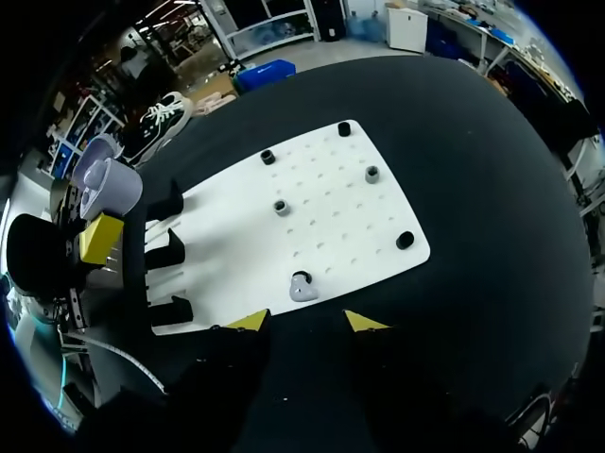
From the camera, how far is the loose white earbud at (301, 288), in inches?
About 4.5in.
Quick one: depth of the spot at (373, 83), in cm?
About 20.8cm.
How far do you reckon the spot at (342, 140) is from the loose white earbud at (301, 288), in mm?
About 145mm.
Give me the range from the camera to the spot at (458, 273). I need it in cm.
About 12.7cm.
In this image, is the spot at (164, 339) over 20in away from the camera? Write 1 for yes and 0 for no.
0
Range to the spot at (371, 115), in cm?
About 18.9cm.
